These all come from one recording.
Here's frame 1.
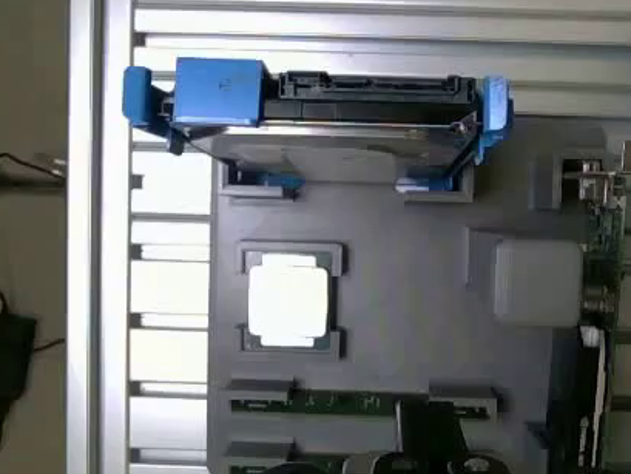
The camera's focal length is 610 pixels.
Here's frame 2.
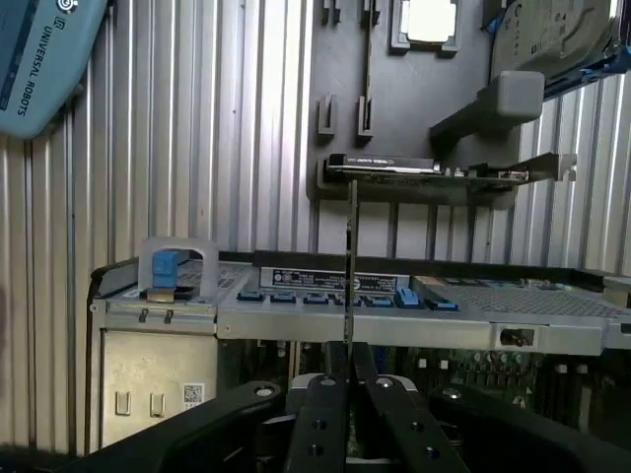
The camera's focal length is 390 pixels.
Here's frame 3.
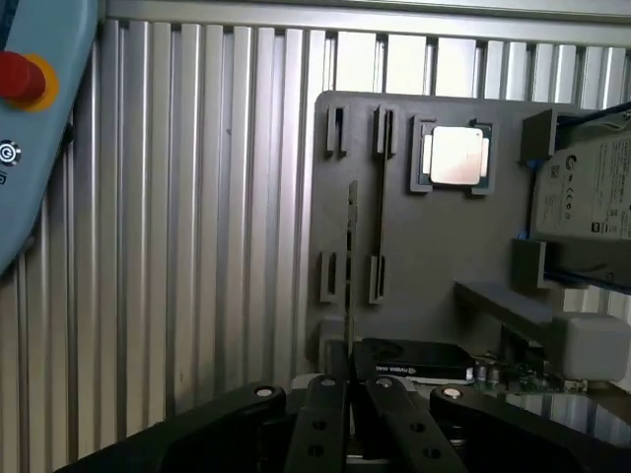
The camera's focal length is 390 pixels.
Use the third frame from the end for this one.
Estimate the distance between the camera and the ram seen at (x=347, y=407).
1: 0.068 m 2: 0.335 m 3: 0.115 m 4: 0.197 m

2

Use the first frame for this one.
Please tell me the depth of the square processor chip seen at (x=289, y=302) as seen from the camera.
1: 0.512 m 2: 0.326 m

2

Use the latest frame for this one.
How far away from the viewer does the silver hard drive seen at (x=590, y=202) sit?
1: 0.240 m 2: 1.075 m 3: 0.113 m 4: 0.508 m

1

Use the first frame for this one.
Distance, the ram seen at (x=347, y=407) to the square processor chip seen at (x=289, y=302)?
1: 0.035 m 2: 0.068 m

2

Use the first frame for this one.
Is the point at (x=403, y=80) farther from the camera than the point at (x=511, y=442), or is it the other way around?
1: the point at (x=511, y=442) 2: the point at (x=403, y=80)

1

